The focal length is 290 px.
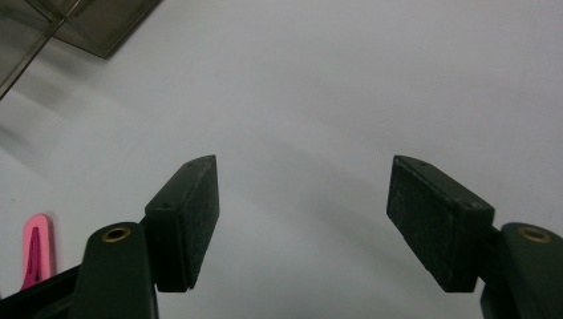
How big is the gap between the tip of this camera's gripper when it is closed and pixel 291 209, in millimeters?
41

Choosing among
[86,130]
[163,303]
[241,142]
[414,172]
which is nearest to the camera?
[414,172]

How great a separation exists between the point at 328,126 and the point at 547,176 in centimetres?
10.7

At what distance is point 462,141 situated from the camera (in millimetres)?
150

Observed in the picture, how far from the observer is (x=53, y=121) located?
20.1 cm

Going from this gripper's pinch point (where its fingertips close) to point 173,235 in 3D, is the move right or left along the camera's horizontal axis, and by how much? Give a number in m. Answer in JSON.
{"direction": "left", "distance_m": 0.034}

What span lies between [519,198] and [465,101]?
0.057 m

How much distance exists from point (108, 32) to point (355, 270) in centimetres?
22.4

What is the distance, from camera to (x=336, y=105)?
0.170 metres

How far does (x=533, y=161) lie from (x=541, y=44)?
3.06 inches

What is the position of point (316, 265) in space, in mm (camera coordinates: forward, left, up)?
(136, -17, -50)

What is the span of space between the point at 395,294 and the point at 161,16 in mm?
248

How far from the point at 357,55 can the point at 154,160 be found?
0.142 metres

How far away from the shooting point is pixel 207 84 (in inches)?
7.56

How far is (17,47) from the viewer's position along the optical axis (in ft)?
0.550

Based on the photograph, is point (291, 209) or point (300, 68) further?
point (300, 68)

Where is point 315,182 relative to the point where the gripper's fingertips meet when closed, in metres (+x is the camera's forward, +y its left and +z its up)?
(0.040, -0.009, -0.006)

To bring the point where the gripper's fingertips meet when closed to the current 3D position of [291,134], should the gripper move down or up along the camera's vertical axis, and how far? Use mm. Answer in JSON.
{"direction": "up", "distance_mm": 20}

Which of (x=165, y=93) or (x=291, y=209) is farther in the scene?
(x=165, y=93)

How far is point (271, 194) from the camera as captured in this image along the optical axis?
6.04 inches

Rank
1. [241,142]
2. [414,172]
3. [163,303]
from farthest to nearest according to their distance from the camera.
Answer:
[241,142], [163,303], [414,172]

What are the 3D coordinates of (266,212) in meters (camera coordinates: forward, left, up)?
(0.150, 0.008, -0.027)

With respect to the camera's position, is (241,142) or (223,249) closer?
(223,249)

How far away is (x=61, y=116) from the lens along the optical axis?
0.661ft

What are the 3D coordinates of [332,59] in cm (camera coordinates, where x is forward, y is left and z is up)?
(18.5, -3.3, 6.4)

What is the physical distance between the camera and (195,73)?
198 millimetres

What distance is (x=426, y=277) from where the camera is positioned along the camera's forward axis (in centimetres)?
12.7
